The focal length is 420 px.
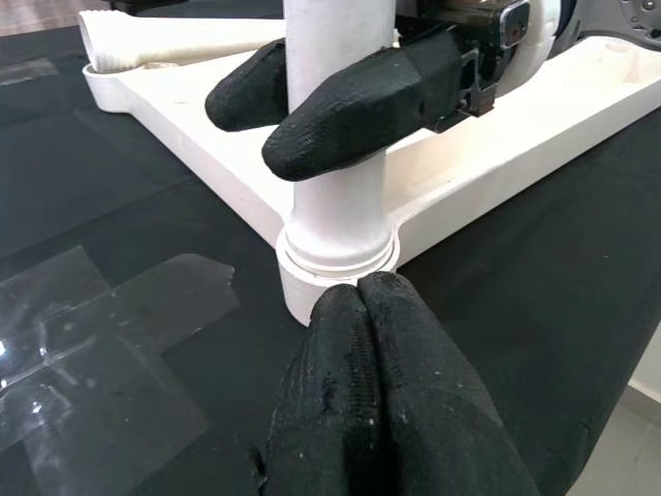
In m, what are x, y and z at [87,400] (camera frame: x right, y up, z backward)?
(-0.090, -0.056, -0.153)

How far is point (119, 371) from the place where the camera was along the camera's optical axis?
0.534 feet

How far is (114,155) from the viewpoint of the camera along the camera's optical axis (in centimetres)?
29.4

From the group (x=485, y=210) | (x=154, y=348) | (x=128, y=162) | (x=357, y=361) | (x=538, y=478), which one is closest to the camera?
(x=357, y=361)

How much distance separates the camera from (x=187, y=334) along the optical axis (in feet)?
0.579

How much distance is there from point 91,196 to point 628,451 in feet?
1.006

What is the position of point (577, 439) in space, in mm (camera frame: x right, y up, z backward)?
(85, -67, -145)

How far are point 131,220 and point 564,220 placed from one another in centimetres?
24.5

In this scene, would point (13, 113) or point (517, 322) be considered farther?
point (13, 113)

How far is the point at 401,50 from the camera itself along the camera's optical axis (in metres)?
0.110

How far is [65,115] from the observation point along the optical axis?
344mm

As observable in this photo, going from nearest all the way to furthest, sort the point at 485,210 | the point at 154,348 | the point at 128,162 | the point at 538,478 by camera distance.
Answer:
1. the point at 538,478
2. the point at 154,348
3. the point at 485,210
4. the point at 128,162

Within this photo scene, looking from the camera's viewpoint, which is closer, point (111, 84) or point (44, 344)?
point (44, 344)

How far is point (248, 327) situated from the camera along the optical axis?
7.05 inches

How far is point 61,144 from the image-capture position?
1.012 feet

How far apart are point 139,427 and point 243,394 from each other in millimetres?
36

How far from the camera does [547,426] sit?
14.8cm

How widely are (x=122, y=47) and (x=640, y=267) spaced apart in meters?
0.388

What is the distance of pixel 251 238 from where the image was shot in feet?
0.732

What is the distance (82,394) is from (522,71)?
190mm

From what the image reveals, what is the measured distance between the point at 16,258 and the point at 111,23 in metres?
0.220

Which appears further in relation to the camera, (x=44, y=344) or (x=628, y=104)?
(x=628, y=104)

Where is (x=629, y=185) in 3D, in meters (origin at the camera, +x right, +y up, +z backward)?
(0.186, 0.039, -0.262)
